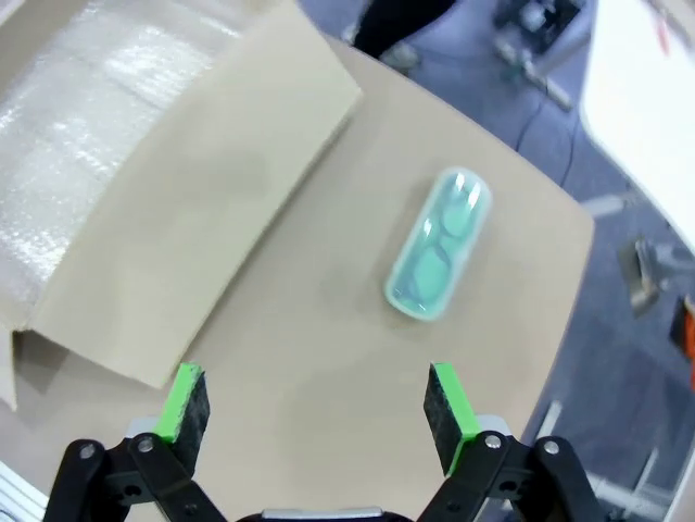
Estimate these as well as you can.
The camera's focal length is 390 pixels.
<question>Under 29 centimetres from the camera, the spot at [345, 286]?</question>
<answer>no</answer>
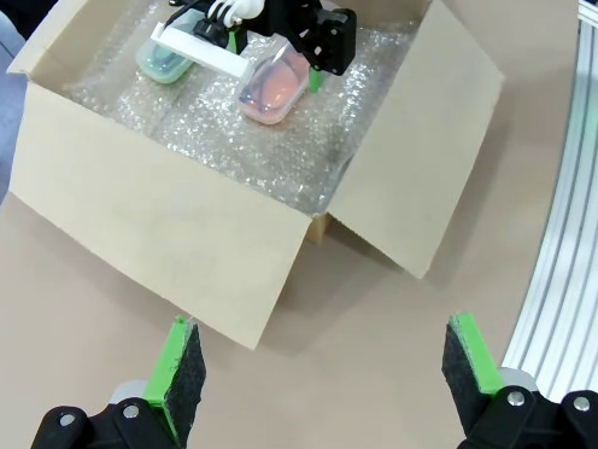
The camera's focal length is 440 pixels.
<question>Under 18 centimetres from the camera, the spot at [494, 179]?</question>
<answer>no</answer>
